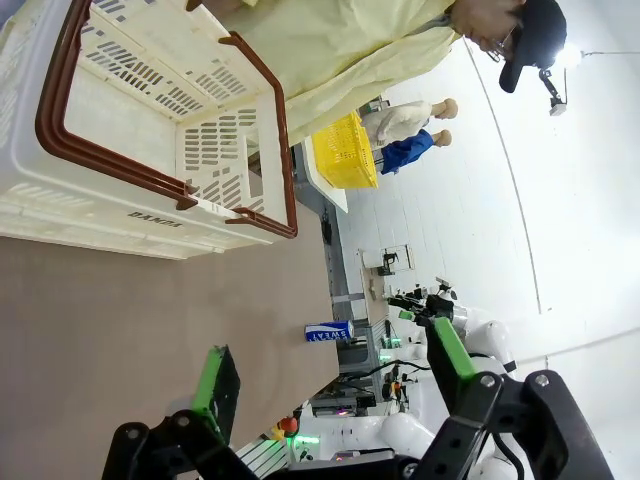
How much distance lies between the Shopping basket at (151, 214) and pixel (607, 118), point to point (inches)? approximately 210.0in
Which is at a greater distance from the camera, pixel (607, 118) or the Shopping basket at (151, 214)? pixel (607, 118)
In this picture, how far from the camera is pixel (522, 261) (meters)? approximately 3.875m
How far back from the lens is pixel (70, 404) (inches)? approximately 11.9in
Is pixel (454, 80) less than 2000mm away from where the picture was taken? no
